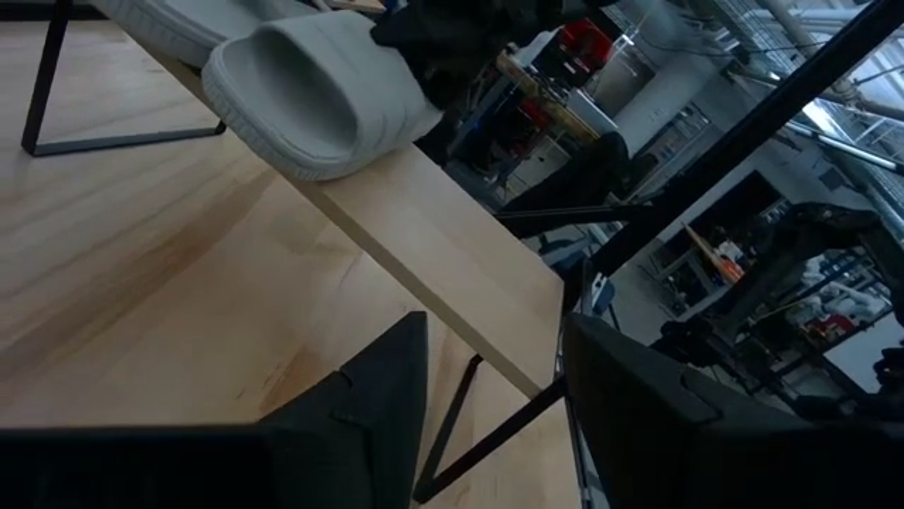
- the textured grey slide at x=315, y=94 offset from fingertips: left: 93mm; up: 55mm; forward: 187mm
